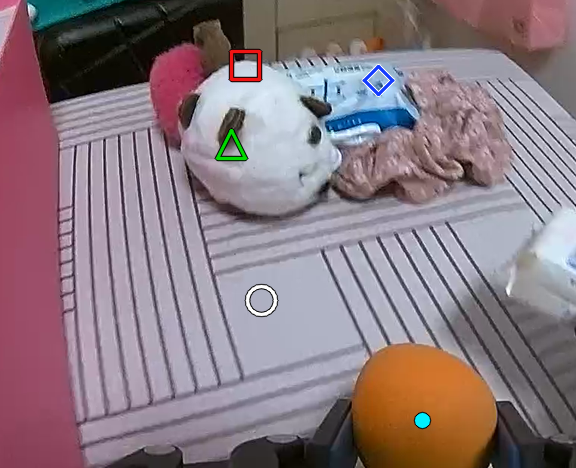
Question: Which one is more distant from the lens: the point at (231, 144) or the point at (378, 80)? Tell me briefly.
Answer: The point at (378, 80), I'd say.

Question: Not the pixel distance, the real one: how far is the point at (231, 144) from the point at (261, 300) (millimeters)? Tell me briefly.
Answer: 73 mm or so.

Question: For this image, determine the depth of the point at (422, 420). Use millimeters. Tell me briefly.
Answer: Close to 128 mm.

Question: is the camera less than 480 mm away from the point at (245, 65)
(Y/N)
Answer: Y

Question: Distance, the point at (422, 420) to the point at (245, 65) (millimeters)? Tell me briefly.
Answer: Looks like 205 mm.

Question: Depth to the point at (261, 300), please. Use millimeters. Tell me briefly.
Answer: Around 260 mm.

